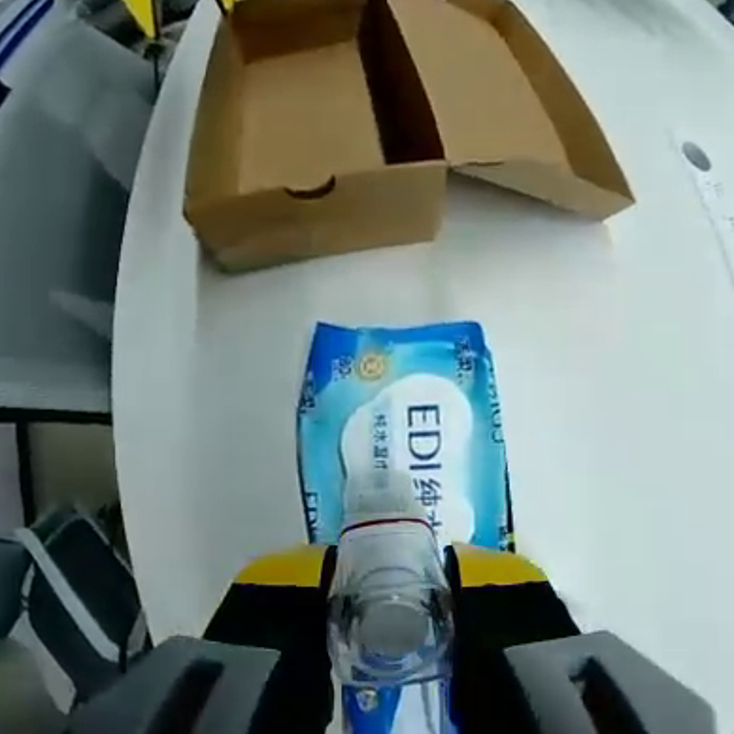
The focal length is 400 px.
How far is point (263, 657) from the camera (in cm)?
5.5
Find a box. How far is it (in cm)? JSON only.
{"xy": [355, 87], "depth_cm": 31.1}
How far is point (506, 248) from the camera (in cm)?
27.7
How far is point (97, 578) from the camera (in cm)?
53.8
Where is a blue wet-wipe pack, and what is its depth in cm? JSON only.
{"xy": [397, 399], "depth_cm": 22.2}
